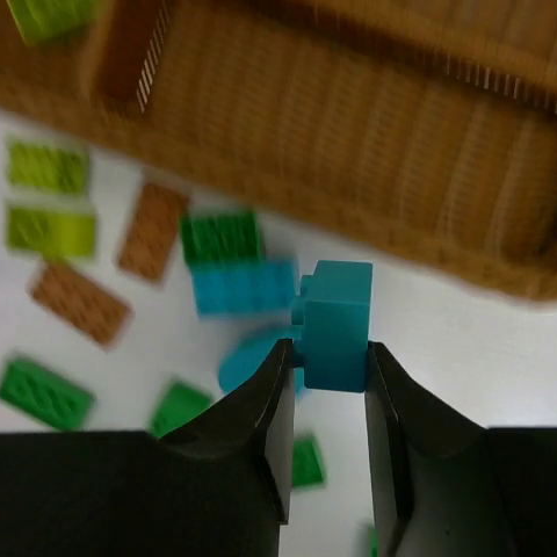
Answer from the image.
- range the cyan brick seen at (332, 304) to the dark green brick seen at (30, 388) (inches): 11
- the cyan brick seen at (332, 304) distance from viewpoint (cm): 13
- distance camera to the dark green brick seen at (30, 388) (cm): 31
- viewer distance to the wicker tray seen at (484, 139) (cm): 26
